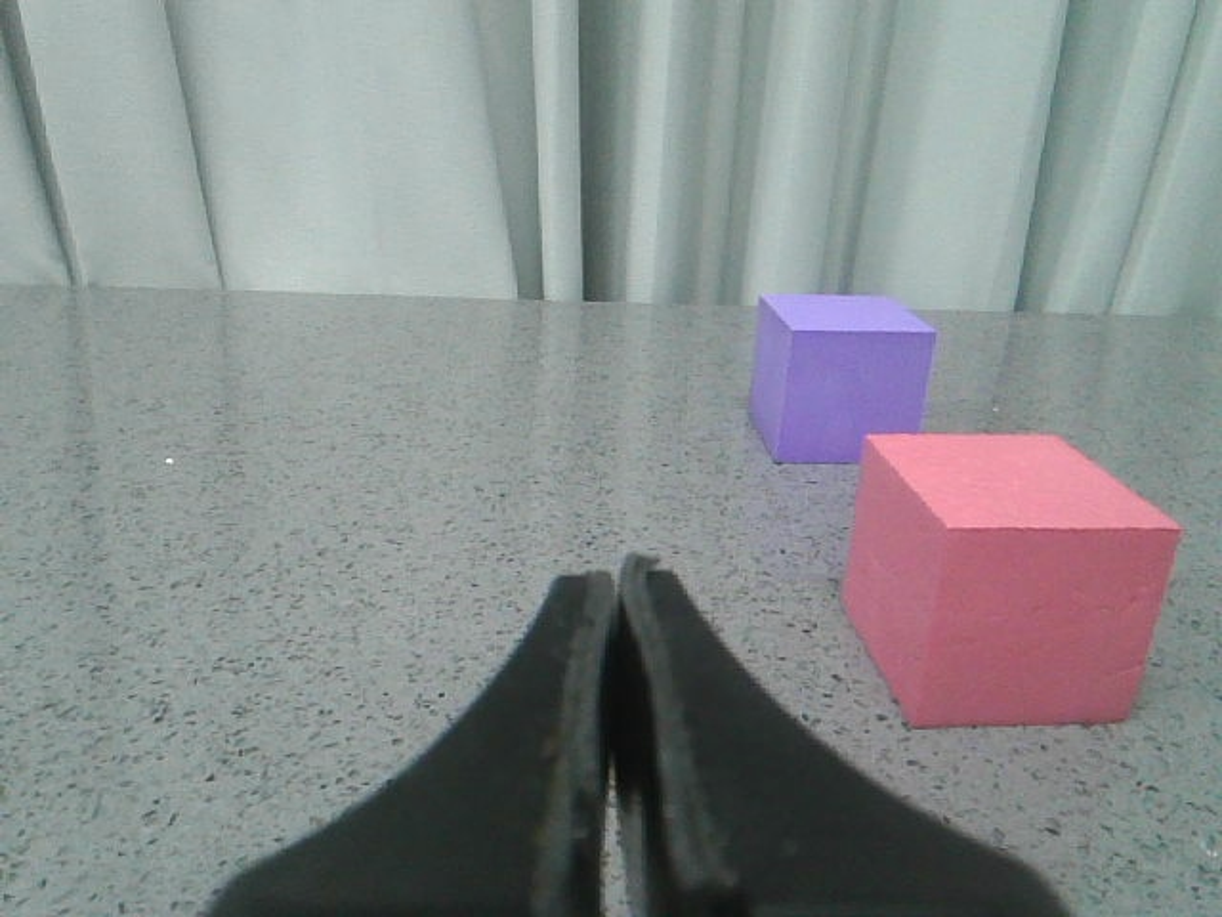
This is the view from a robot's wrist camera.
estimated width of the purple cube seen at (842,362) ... 7.8 cm
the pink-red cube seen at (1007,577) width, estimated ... 8.5 cm
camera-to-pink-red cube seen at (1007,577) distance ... 23.2 cm
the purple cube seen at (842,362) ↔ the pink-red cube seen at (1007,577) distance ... 16.6 cm
